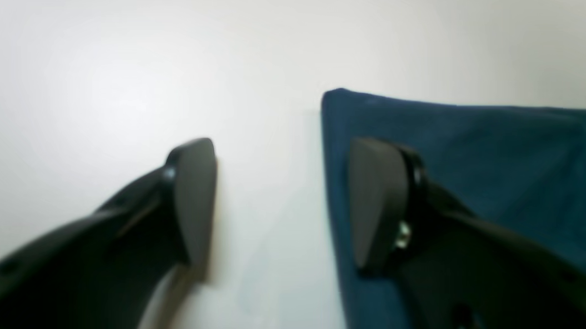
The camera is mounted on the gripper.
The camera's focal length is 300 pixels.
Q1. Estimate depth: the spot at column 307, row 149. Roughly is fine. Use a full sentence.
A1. The spot at column 307, row 149 has a depth from the camera of 13 cm.

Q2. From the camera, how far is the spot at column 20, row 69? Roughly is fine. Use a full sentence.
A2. From the viewpoint of this photo, the spot at column 20, row 69 is 11 cm away.

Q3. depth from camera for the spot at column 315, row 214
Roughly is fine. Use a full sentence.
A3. Relative to the camera, the spot at column 315, row 214 sits at a depth of 12 cm.

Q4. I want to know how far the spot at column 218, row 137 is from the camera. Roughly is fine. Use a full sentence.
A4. The spot at column 218, row 137 sits 12 cm from the camera.

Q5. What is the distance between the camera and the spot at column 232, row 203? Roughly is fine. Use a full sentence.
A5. The picture puts the spot at column 232, row 203 at a depth of 12 cm.

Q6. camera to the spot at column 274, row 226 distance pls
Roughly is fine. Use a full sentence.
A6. Measured from the camera, the spot at column 274, row 226 is 12 cm away.

